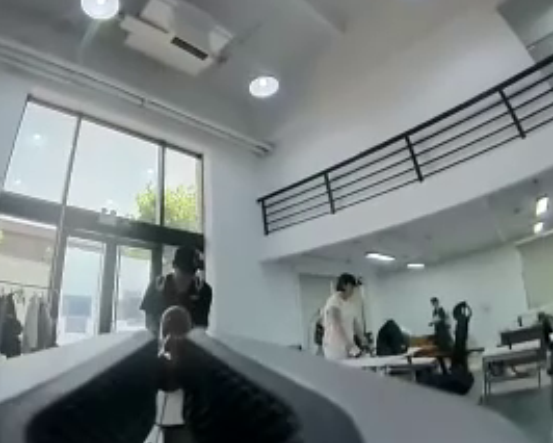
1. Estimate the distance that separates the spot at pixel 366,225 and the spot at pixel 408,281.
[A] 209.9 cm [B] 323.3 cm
B
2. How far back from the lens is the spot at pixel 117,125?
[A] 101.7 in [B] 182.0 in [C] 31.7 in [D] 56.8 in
B
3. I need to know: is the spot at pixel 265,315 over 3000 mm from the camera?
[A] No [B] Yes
B
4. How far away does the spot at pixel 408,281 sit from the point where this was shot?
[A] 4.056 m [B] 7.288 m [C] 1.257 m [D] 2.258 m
B
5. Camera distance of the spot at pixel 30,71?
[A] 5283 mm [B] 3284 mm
B
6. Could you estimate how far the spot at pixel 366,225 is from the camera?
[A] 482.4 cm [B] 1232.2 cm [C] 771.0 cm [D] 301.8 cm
A
